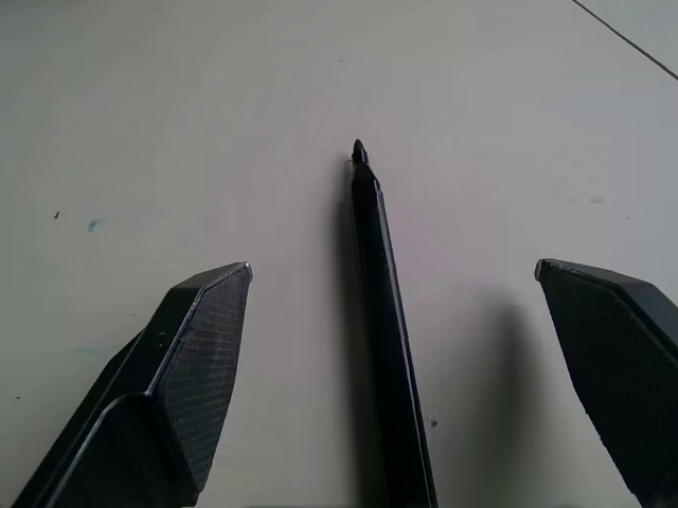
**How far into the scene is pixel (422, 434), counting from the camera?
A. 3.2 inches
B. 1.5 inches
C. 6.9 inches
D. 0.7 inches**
A. 3.2 inches

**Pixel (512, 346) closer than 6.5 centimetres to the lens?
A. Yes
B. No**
B. No

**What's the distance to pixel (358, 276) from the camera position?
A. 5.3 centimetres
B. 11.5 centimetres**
B. 11.5 centimetres

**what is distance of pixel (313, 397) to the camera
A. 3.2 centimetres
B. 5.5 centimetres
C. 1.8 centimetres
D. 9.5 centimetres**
D. 9.5 centimetres

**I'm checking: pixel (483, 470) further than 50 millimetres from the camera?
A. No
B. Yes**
B. Yes

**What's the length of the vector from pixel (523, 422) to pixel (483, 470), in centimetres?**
1.4 centimetres

